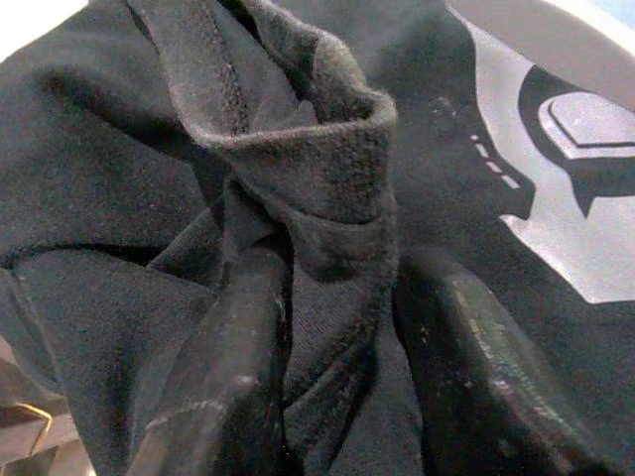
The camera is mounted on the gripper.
Operator: what depth is the spot at (44, 284) at
a) 88 mm
b) 51 mm
Robot: a)
Operator: what is distance of the spot at (148, 309) to the camera
a) 62 mm
b) 29 mm
c) 92 mm
d) 42 mm
Robot: c)
Operator: For this image, is the spot at (518, 301) less than 60 mm away from the camera?
a) Yes
b) No
Robot: b)
